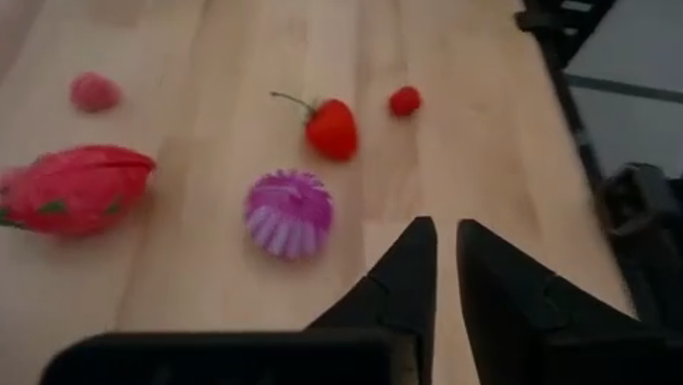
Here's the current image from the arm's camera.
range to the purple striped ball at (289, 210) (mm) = 277
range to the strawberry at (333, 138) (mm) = 329
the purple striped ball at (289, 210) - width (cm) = 5.4
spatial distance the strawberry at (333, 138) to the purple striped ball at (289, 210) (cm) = 7.2
